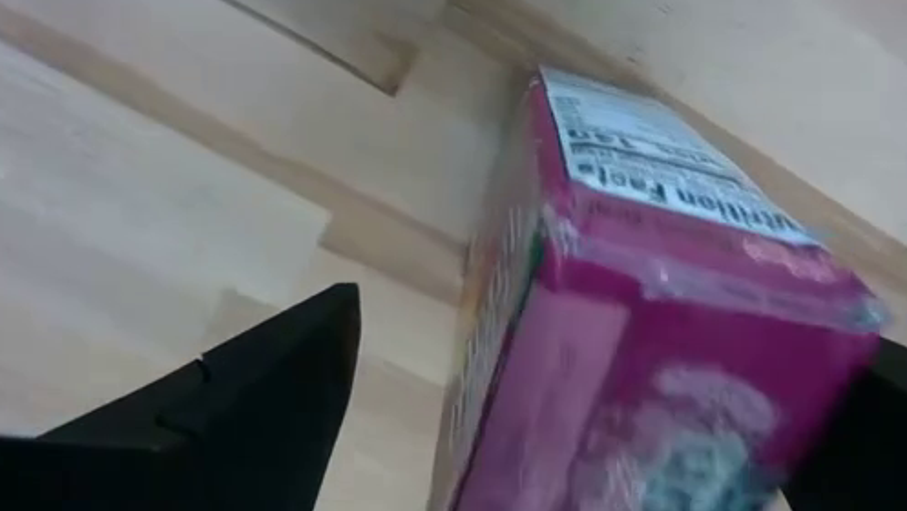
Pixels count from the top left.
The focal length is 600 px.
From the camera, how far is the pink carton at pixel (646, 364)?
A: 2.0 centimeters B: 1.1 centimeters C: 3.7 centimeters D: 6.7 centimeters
D: 6.7 centimeters
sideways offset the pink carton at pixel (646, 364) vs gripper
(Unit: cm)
0.6 centimeters right.
